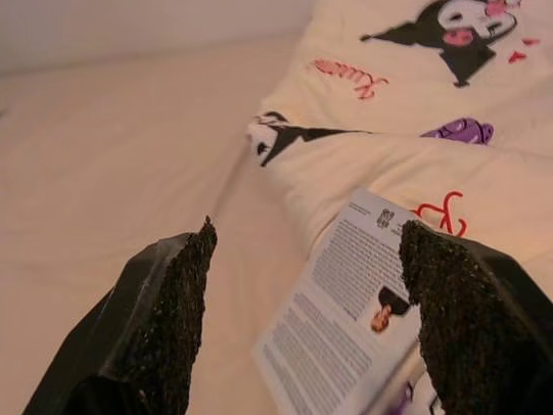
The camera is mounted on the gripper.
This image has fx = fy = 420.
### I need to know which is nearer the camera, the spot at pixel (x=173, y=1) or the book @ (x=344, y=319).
The book @ (x=344, y=319)

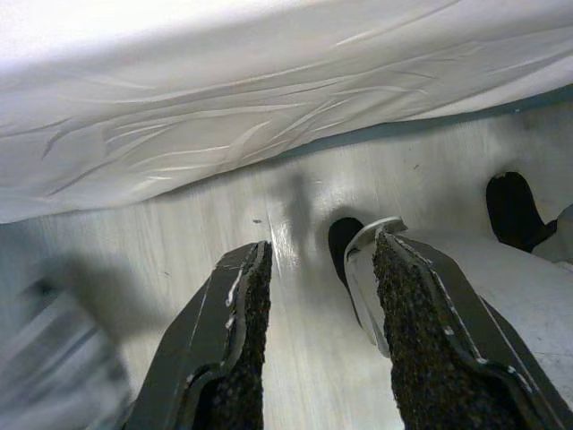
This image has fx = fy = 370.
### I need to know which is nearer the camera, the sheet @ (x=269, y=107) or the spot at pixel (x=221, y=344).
The spot at pixel (x=221, y=344)

